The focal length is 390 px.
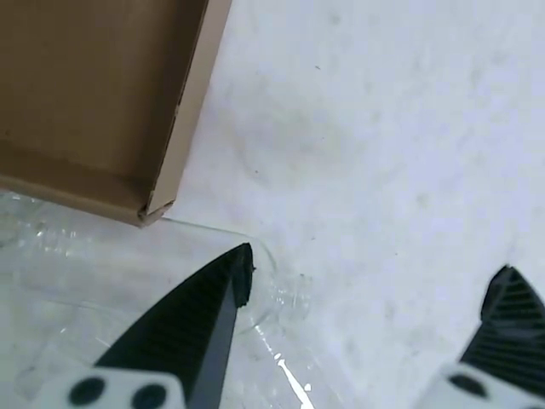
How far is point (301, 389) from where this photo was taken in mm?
194

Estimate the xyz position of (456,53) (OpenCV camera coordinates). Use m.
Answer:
(0.086, -0.067, 0.177)

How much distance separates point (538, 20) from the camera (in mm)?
177

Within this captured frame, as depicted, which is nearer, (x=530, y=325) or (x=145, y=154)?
(x=530, y=325)

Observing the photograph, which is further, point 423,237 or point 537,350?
point 423,237

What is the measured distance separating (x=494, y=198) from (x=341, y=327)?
3.78 inches

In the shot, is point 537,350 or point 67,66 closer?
point 537,350

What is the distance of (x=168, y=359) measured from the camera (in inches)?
3.29

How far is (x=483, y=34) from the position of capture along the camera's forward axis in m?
0.177

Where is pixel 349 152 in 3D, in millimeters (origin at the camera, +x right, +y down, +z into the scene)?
(38, -22, 181)

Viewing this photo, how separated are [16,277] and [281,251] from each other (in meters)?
0.125

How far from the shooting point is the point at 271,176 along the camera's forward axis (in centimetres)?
18.1

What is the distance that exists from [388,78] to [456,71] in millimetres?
32

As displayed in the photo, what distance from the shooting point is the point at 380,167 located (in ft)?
0.599

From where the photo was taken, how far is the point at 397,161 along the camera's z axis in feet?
0.598

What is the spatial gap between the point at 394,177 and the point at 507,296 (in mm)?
89

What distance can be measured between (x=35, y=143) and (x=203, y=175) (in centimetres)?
7.2

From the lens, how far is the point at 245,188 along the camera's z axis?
181mm

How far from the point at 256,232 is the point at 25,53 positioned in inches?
4.93

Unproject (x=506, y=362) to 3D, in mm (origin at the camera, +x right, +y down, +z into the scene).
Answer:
(50, 34, 81)

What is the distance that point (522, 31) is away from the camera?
0.177 meters
